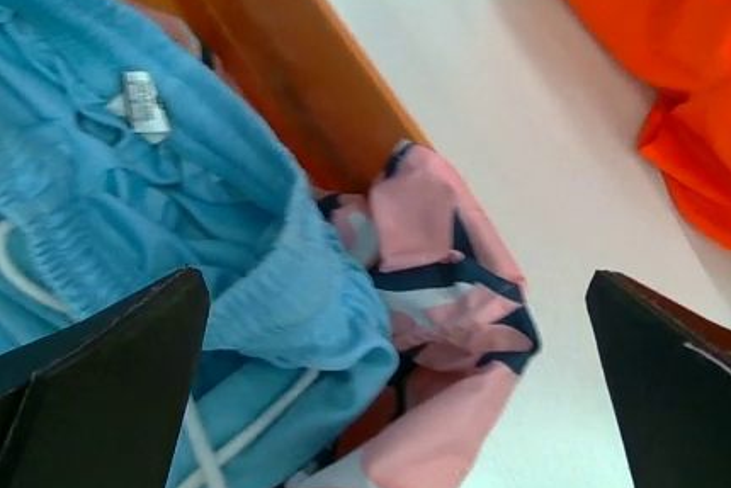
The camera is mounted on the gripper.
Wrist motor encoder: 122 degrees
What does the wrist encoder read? The wrist encoder reads 122 degrees.
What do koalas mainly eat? Koalas mainly eat eucalyptus leaves.
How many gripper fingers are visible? Two
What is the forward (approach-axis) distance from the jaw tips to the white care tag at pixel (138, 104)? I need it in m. About 0.167 m along the axis.
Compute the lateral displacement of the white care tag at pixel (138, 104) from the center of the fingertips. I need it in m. Looks like 0.134 m left.
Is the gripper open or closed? Open
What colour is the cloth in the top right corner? Bright orange-red
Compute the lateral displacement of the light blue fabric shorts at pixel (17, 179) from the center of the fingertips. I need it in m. Should be 0.159 m left.
